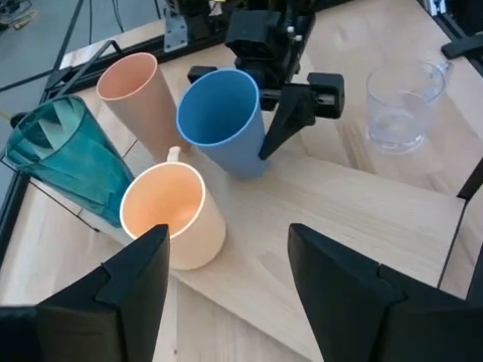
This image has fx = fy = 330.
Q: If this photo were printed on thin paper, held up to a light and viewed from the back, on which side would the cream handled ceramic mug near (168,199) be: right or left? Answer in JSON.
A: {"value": "right"}
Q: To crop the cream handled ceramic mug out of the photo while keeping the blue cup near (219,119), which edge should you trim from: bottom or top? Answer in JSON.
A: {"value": "bottom"}
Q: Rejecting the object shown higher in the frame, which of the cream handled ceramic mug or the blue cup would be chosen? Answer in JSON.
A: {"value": "the cream handled ceramic mug"}
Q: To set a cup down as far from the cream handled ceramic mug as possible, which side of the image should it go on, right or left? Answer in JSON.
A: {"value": "right"}
